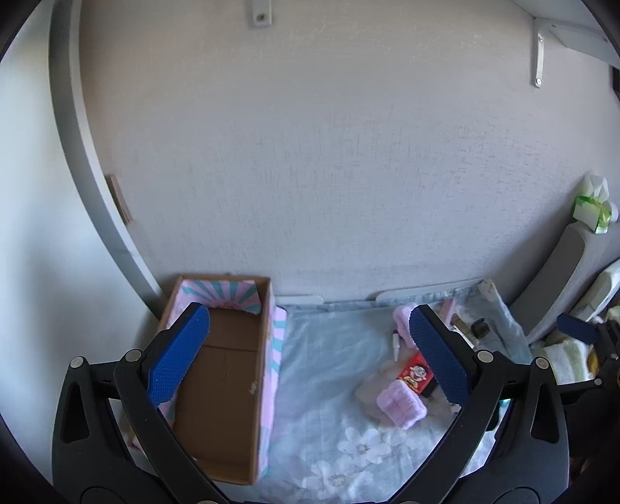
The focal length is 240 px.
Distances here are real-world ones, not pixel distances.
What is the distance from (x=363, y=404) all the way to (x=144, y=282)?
440 mm

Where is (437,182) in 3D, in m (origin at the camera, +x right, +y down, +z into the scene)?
(0.176, -0.096, 0.274)

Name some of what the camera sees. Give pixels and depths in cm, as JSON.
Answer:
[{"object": "empty cardboard box", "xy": [221, 384], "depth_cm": 34.8}]

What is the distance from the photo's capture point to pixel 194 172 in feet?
0.883

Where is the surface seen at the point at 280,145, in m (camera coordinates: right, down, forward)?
(-0.029, -0.125, 0.251)

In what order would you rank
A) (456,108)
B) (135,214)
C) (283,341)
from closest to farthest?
(456,108) < (135,214) < (283,341)

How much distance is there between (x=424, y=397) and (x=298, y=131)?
446 mm

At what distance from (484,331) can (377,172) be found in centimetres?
39.7

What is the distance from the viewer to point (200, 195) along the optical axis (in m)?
0.296

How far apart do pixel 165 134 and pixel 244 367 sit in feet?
1.252

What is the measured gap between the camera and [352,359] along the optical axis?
396 millimetres

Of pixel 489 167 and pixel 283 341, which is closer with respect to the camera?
pixel 489 167

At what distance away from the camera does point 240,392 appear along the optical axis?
1.113 ft

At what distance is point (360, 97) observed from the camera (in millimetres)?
210

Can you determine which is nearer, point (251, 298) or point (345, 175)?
point (345, 175)

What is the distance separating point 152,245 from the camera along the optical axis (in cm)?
34.7

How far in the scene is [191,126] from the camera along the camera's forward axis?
225 millimetres

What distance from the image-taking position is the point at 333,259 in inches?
14.75
